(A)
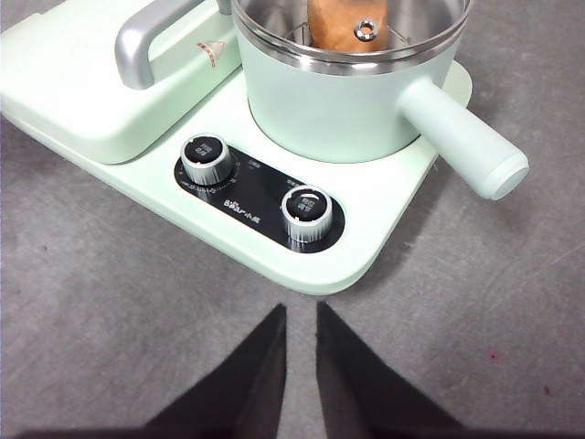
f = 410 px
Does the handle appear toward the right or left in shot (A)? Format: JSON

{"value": "right"}

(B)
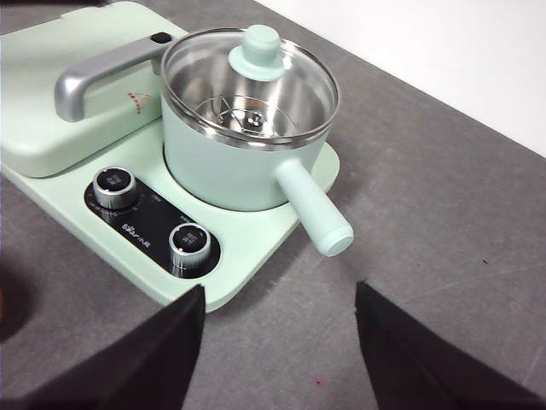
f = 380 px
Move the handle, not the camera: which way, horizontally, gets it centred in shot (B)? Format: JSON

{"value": "right"}

